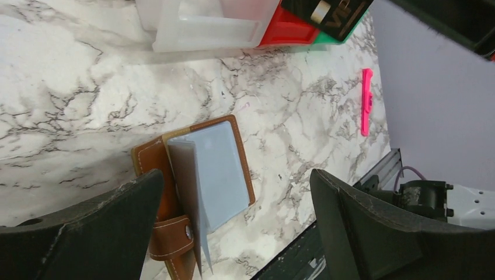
- the card holder located at (205, 147) horizontal side vs hand: left
- tool tip to the white bin located at (197, 24): 5 in
- the card holder located at (205, 147) depth along approach from the jaw tips: 3 in
